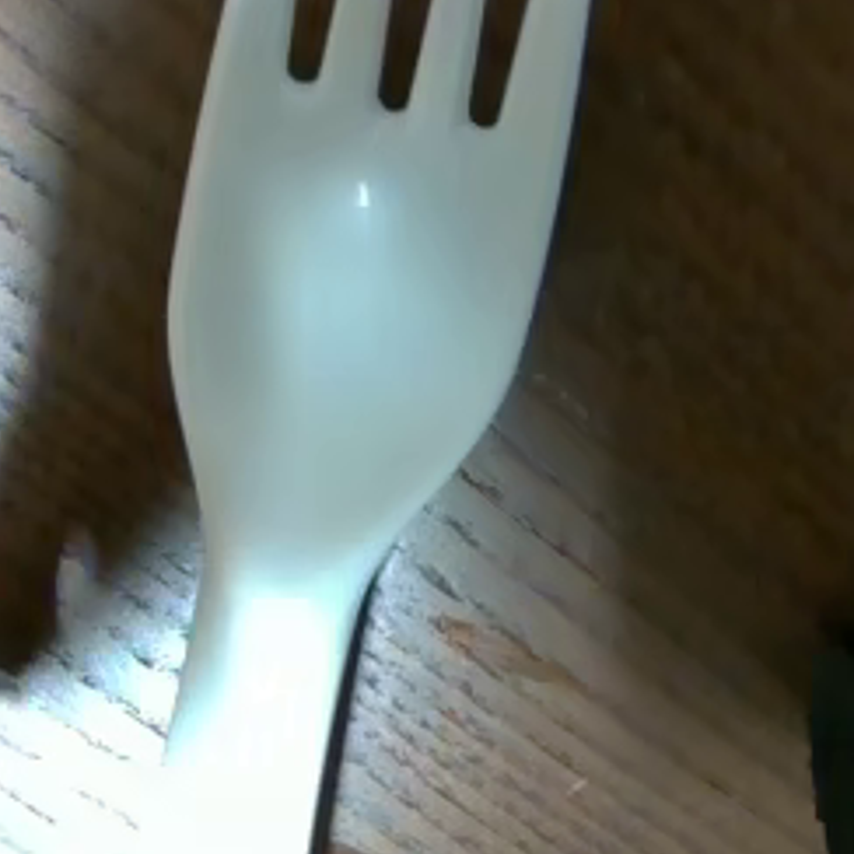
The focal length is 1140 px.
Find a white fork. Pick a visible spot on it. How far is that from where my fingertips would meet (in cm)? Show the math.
Where the fingertips would meet: at (419, 680), depth ≈ 9.5 cm
White fork: at (369, 211), depth ≈ 8.0 cm
Forward = object depth − fingertip depth = 8.0 − 9.5 = -1.5 cm
Right of the fingertips ≈ -0.3 cm
Down from the fingertips ≈ -3.8 cm
Distance = √(forward² + right² + down²) = √((-1.5)² + (-0.3)² + (-3.8)²) = 4.1 cm
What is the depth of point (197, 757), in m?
0.10
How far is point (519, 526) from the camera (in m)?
0.09
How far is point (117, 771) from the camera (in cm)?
10.7
